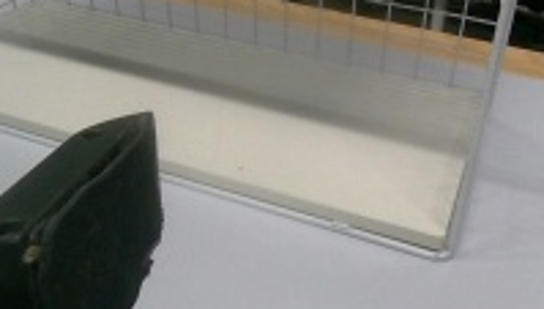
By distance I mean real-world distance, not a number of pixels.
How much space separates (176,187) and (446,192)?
0.155 m

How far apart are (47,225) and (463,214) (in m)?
0.298

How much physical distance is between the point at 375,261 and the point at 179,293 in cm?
9.9

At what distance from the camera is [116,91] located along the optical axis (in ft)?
1.345

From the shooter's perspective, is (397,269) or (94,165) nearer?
(94,165)

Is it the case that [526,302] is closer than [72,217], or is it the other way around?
[72,217]

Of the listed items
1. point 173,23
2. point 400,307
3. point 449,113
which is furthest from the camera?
point 173,23

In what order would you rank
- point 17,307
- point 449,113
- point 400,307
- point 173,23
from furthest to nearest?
point 173,23
point 449,113
point 400,307
point 17,307

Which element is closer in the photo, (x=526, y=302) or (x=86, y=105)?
(x=526, y=302)

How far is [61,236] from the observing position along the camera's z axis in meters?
0.070

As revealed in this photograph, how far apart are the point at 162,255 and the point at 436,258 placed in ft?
0.459

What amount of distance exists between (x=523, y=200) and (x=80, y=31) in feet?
1.161

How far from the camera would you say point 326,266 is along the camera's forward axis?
0.304 m

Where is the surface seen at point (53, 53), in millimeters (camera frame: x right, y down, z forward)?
(-159, -75, 451)

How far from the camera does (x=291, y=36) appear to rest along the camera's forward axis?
19.98 inches

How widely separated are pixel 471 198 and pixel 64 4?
379 millimetres

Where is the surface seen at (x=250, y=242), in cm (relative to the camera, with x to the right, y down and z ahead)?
(-1.0, 4.6, 31.9)

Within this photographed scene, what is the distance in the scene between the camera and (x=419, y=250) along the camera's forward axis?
1.010 ft

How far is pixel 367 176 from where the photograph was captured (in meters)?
0.337

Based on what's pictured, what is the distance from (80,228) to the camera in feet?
0.243

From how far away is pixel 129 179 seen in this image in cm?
8.6

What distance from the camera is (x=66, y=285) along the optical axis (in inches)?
2.81

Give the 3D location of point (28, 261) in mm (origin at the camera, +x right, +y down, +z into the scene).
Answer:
(-25, 11, 66)
